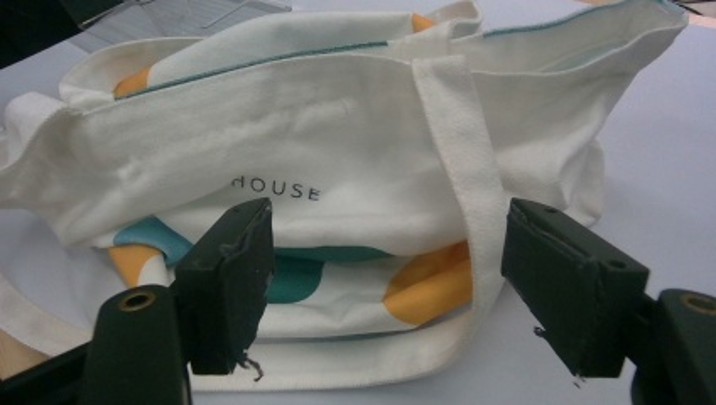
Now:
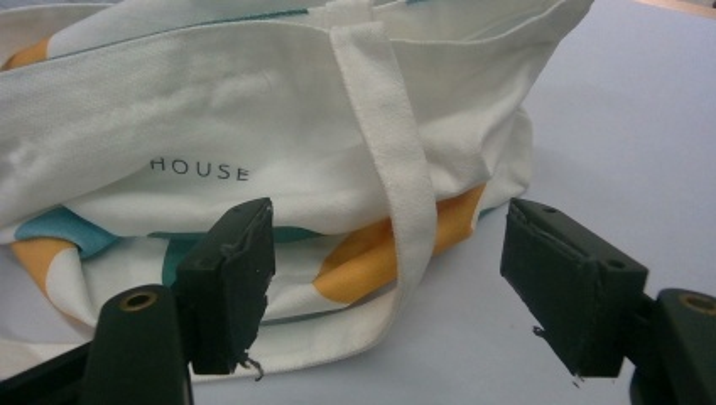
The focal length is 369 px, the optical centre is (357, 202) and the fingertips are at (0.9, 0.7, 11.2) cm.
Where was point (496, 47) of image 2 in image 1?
[573, 78]
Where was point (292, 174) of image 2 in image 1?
[363, 196]
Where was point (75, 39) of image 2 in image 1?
[172, 68]
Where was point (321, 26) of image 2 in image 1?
[401, 58]
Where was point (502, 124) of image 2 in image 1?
[578, 154]
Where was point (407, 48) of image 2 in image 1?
[485, 79]
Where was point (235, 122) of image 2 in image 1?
[313, 145]
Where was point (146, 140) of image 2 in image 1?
[235, 160]
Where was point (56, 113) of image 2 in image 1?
[162, 135]
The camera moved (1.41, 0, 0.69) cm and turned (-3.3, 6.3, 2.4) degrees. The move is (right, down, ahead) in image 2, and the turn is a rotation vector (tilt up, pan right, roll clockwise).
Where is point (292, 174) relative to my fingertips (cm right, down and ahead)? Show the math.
In image 1: (363, 196)
Lens distortion: small
With the camera's turn undone = (363, 196) rotated by (3.3, -6.3, -2.4) degrees = (322, 175)
Shift in x = 322 - 292 = 30 px
Pixels from centre = 322 - 357 = -35 px
Depth = (focal length * move right - pixels from centre * move ahead) / shift = (369 * 1.41 - (-35) * 0.69) / 30 = (520.29 - (-24.15)) / 30 = 544.44 / 30 = 18.1 cm
Right of the camera = (x - centre x) * depth / focal length = (292 - 357) * 18.1 / 369 = -3.2 cm
Down from the camera = (y - centre y) * depth / focal length = (174 - 202) * 18.1 / 369 = -1.4 cm
From the fingertips = (right, down, depth) - fingertips = (-3.2, -1.4, 18.1) - (0.9, 0.7, 11.2) = (-4.1, -2.1, 6.9) cm
Is that point where the fingertips would close? no
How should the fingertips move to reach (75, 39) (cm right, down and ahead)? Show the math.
In image 1: (172, 68)
Lens distortion: small
With the camera's turn undone = (172, 68) rotated by (3.3, -6.3, -2.4) degrees = (106, 43)
Shift in x = 106 - 75 = 31 px
Pixels from centre = 106 - 357 = -251 px
Depth = (focal length * move right - pixels from centre * move ahead) / shift = (369 * 1.41 - (-251) * 0.69) / 31 = (520.29 - (-173.19)) / 31 = 693.48 / 31 = 22.4 cm
Right of the camera: about -17.4 cm
Down from the camera: about -10.0 cm
From the fingertips = (right, down, depth) - fingertips = (-17.4, -10.0, 22.4) - (0.9, 0.7, 11.2) = (-18.3, -10.7, 11.2) cm
Is that point where the fingertips would close? no
